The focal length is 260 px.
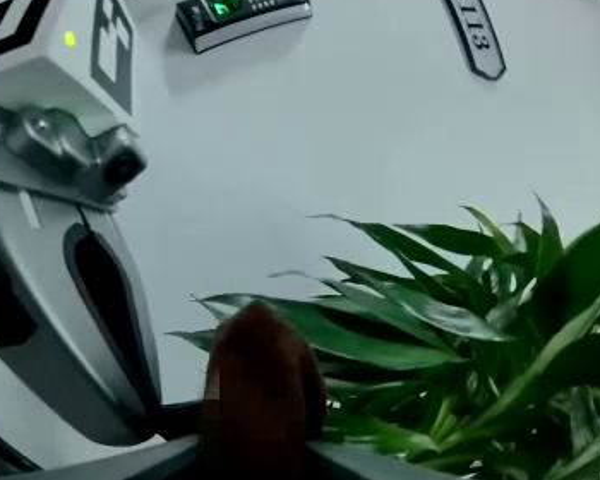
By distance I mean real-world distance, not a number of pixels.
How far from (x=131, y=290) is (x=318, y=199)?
0.364m

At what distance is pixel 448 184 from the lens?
49.3 centimetres

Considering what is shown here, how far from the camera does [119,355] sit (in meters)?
0.074

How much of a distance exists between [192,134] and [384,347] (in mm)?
388

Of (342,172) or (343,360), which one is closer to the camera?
(343,360)

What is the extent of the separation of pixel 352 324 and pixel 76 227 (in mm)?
162

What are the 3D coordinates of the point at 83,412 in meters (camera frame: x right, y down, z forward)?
(-0.073, 0.055, 0.055)

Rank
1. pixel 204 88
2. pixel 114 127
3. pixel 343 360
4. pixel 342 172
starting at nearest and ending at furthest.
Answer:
pixel 114 127
pixel 343 360
pixel 204 88
pixel 342 172

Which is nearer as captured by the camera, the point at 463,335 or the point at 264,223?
the point at 463,335

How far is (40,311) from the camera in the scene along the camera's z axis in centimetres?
4.8

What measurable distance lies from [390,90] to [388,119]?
0.167ft

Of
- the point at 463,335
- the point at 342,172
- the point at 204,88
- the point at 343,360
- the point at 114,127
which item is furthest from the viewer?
the point at 342,172

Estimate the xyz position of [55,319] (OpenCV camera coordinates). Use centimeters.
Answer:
(-6.9, 1.9, 5.1)

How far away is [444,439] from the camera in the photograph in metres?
0.161

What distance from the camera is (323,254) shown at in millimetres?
466

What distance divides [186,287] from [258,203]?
0.193 meters

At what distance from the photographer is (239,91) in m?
0.382

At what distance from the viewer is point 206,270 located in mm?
425

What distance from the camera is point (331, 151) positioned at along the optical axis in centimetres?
43.2

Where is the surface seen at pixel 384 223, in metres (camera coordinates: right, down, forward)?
(0.153, -0.032, 0.477)

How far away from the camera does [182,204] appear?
39.4 cm

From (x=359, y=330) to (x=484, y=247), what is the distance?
25.4cm

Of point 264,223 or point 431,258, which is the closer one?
point 431,258
